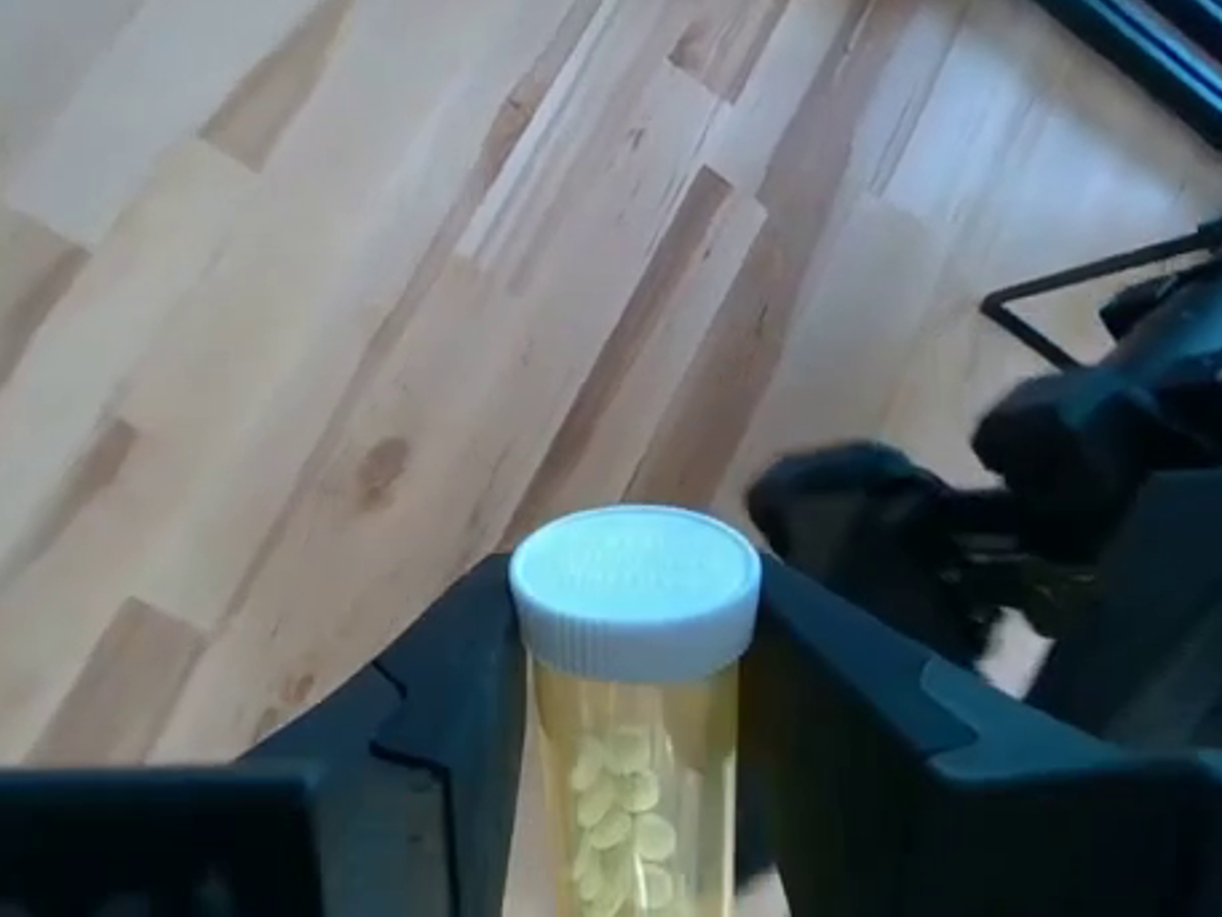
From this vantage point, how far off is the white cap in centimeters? About 9.2 cm
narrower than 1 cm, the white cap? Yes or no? No
